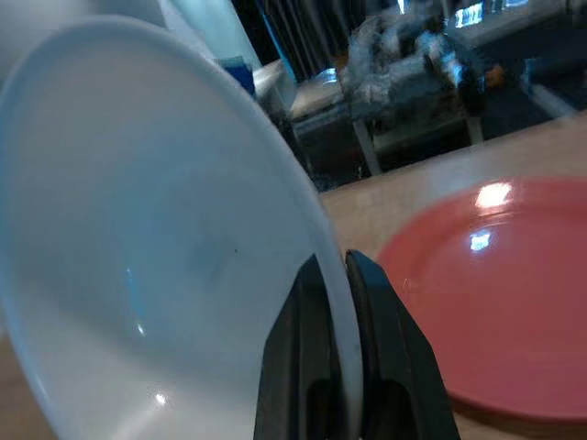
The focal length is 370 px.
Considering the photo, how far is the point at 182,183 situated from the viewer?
0.417ft

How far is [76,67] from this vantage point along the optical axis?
96mm

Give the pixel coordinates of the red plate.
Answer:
(487,275)

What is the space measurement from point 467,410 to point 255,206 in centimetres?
16.4

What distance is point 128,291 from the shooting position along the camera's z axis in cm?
15.7

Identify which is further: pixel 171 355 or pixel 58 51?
pixel 171 355

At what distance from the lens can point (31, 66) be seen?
98 millimetres

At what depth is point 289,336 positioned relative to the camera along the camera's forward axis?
2.70 inches

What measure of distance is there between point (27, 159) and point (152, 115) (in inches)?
2.45

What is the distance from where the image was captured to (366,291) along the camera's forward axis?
7.6 centimetres

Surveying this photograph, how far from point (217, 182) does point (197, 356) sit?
70mm

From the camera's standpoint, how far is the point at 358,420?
66 mm

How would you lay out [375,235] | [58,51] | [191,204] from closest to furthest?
[58,51] < [191,204] < [375,235]

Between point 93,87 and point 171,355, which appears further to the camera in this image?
point 171,355

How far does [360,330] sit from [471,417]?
15.9 centimetres

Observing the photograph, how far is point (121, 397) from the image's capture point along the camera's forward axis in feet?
0.503

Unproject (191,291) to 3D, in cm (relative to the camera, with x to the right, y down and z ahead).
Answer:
(-3.8, 2.8, 13.8)

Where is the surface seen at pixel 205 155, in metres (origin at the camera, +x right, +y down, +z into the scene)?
(-0.026, -0.018, 0.113)
